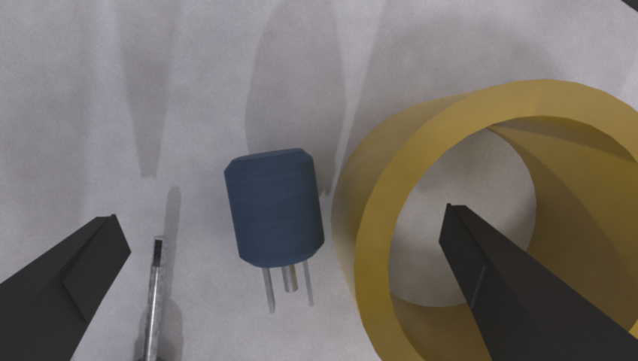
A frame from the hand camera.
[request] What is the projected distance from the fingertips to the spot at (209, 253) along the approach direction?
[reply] 1 centimetre
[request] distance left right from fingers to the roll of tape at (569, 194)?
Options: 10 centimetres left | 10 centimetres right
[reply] 10 centimetres right
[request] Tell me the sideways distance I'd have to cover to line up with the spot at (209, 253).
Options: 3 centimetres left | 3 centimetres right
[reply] 3 centimetres left
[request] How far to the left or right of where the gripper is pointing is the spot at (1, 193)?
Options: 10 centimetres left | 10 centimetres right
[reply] 10 centimetres left
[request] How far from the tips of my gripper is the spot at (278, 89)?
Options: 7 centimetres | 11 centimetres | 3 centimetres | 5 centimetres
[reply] 5 centimetres
